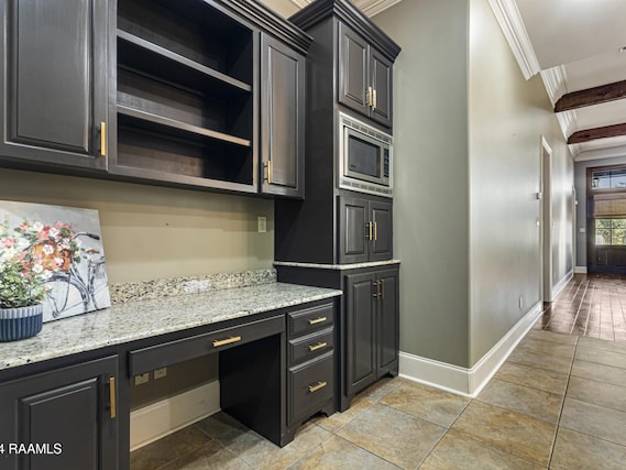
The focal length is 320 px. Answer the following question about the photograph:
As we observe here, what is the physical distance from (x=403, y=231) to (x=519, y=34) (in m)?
2.46

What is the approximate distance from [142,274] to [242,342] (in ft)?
2.36

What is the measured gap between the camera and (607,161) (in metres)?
8.45

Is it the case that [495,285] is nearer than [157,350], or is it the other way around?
[157,350]

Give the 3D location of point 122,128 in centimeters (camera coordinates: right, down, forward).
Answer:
(-100, -56, 171)

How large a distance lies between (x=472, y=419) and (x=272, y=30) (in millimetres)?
2736

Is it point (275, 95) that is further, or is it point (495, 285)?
point (495, 285)

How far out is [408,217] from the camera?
2597mm

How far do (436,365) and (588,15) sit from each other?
3.45 meters

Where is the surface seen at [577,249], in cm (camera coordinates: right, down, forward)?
(754, 41, 907)

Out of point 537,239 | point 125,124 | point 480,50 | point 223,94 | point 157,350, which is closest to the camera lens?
point 157,350

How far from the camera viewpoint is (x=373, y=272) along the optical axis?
2.35 metres

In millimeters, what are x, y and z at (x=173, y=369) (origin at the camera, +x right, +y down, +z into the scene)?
(-832, 801, 1927)

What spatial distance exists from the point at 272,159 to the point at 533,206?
372cm

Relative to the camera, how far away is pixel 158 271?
185cm

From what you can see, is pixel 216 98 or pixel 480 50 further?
pixel 480 50

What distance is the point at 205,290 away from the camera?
2.03 m

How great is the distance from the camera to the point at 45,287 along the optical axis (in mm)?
1354

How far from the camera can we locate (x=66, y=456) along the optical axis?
1050 millimetres

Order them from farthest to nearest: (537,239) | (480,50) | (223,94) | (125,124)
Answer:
(537,239) > (480,50) > (223,94) > (125,124)

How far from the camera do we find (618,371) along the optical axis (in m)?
2.67

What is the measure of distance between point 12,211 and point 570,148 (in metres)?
10.0

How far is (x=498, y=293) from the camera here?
115 inches
